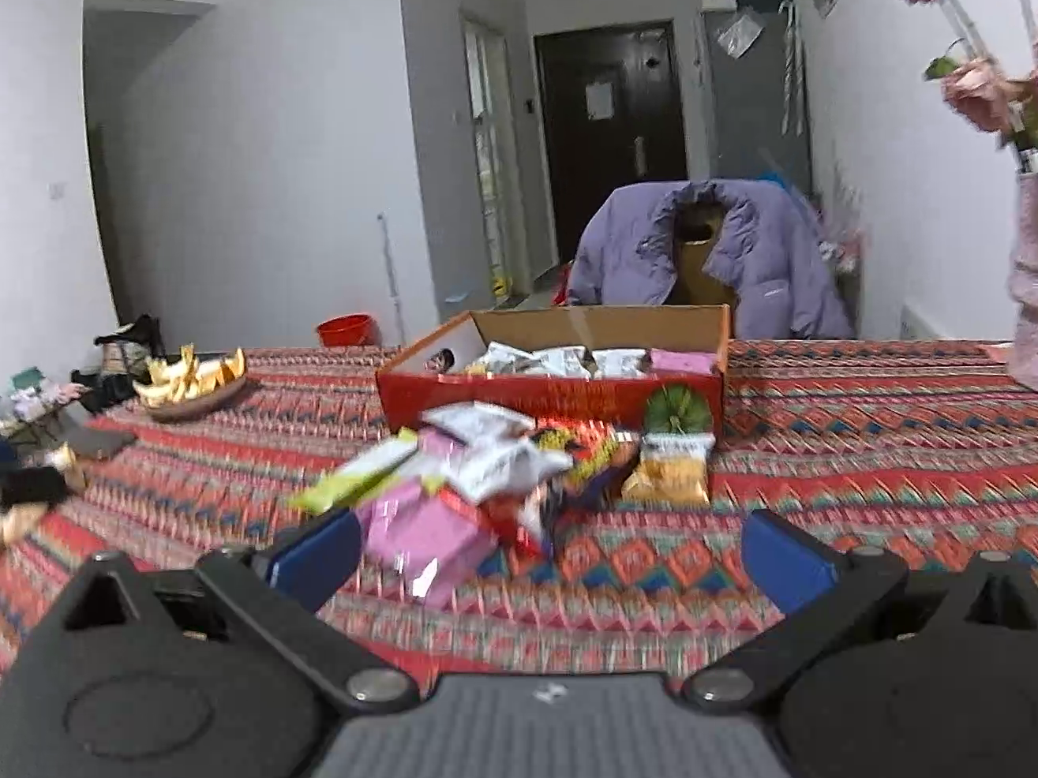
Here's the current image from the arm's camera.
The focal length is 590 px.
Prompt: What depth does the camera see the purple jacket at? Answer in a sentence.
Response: The purple jacket lies at roughly 1.20 m from the camera.

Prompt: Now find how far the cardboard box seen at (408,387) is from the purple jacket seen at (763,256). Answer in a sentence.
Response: The real-world distance between the purple jacket seen at (763,256) and the cardboard box seen at (408,387) is approximately 0.93 m.

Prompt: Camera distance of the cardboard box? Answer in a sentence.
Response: The distance from the camera to the cardboard box is 0.54 m.

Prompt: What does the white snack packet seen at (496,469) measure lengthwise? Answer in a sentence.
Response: The object referred to as the white snack packet seen at (496,469) is roughly 0.09 m long.

